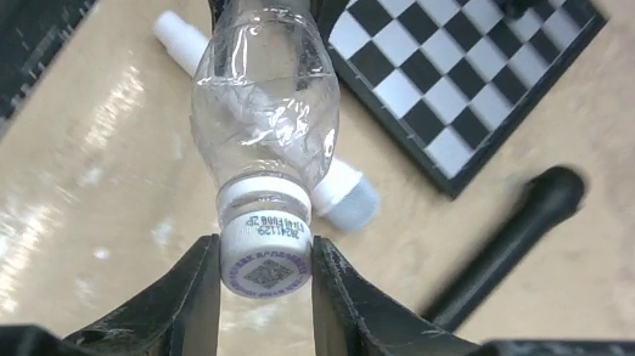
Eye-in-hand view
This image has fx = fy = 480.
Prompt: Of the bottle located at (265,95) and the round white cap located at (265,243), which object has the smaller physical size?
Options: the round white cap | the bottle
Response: the round white cap

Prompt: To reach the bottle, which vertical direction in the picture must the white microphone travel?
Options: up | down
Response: up

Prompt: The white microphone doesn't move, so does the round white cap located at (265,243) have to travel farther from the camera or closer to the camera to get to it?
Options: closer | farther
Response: farther

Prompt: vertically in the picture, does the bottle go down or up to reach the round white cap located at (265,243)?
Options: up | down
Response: down

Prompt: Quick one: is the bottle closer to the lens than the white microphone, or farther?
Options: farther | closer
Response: closer

